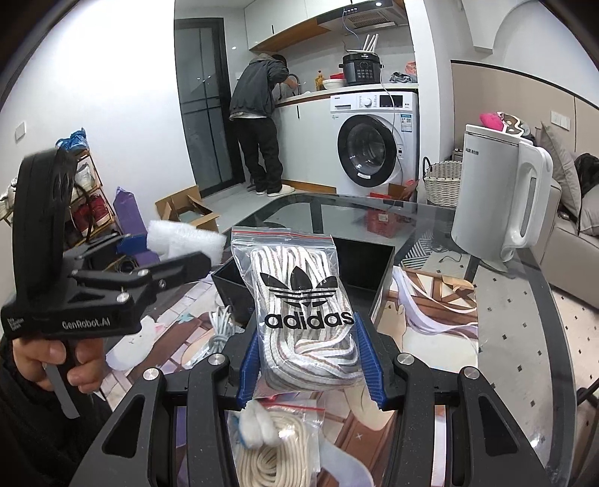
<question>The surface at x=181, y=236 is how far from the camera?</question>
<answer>Its depth is about 5.5 inches.</answer>
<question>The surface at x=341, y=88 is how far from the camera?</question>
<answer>Its depth is about 48.8 inches.</answer>
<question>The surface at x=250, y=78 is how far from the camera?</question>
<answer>Its depth is about 56.4 inches.</answer>
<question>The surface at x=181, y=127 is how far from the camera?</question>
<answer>Its depth is about 45.9 inches.</answer>
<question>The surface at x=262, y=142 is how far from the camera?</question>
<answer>Its depth is about 70.8 inches.</answer>
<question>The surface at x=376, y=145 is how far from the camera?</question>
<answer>Its depth is about 51.6 inches.</answer>
